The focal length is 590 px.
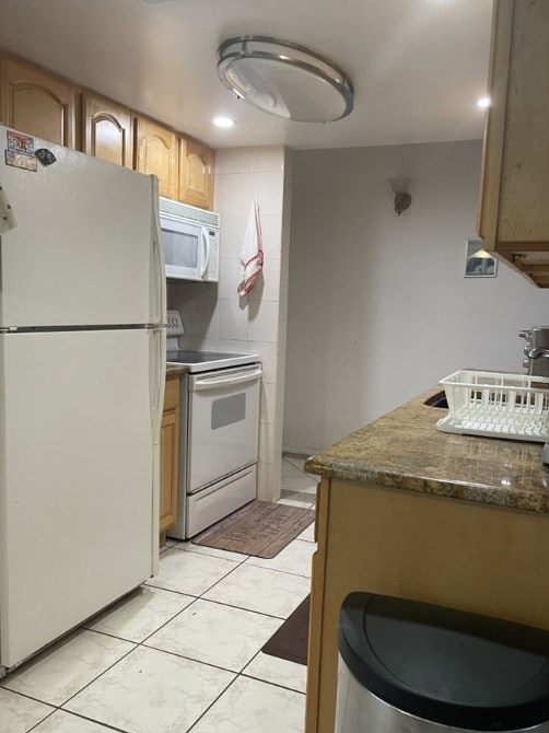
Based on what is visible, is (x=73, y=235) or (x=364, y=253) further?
(x=364, y=253)

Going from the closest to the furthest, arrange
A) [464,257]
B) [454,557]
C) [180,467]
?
[454,557] < [180,467] < [464,257]

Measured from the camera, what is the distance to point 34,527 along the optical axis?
6.44ft

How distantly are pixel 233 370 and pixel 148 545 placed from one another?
3.87 ft

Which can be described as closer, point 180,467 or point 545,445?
point 545,445

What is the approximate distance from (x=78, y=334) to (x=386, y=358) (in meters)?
2.84

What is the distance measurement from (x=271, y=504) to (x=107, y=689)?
194 cm

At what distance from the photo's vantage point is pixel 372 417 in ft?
14.8

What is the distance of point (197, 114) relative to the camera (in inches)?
118

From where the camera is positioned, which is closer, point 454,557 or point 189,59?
point 454,557

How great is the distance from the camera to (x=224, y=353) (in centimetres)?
372

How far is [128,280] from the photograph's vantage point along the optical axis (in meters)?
2.28

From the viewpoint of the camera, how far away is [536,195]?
3.83 feet

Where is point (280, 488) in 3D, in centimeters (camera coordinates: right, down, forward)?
(4, 84, 403)

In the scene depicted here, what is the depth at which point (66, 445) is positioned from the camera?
80.8 inches

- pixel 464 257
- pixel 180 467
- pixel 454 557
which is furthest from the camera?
pixel 464 257

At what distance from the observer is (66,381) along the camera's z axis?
2028 millimetres

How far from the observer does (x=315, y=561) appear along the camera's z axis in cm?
138

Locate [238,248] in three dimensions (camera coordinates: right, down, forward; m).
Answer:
(-0.22, -0.74, 3.70)

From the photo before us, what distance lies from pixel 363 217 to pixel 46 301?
2995 millimetres

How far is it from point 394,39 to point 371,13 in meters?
0.21

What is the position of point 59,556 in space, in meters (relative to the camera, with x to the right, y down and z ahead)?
(-0.76, 0.67, 2.07)

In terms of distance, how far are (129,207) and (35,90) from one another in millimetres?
677
